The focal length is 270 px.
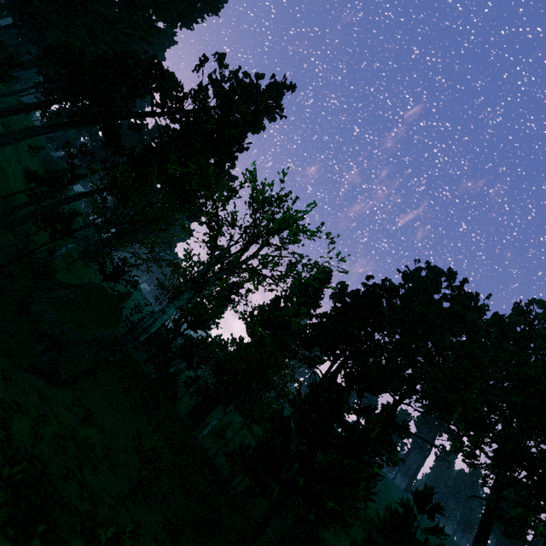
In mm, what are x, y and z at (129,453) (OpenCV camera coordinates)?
(-7849, 9852, 14906)

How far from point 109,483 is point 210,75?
4182 centimetres

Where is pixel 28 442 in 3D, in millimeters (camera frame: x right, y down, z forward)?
(-8701, 6029, 9719)

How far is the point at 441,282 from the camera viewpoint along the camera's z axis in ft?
187

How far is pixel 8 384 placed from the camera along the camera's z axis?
36.0 ft

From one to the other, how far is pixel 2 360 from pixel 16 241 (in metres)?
20.4

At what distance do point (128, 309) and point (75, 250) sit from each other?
26247mm

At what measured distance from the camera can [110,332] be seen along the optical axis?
1767 cm

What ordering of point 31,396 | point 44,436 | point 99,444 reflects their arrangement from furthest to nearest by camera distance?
point 99,444, point 31,396, point 44,436

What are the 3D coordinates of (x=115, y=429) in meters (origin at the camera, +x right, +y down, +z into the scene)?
(-8.88, 8.83, 15.41)

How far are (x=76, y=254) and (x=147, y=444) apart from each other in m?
53.6

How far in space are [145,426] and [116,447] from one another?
9.92 ft

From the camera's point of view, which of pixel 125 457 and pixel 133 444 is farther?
pixel 133 444

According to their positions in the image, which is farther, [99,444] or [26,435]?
[99,444]

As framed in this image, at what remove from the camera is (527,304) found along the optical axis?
175 feet

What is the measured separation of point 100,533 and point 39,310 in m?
11.1

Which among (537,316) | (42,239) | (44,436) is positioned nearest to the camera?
(44,436)

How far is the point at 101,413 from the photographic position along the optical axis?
1548cm

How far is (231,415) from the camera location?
66312 mm

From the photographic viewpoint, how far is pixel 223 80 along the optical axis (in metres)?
35.7

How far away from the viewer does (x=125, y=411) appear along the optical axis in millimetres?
17156

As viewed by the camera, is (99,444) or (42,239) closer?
(99,444)

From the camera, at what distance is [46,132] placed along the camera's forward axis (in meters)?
28.8
